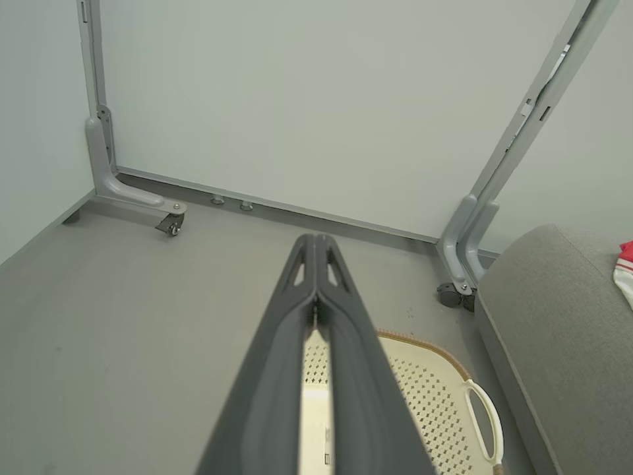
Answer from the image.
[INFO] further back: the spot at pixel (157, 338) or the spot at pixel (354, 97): spot at pixel (354, 97)
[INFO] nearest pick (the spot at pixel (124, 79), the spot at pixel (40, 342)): spot at pixel (40, 342)
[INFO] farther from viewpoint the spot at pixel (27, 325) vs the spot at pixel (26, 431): spot at pixel (27, 325)
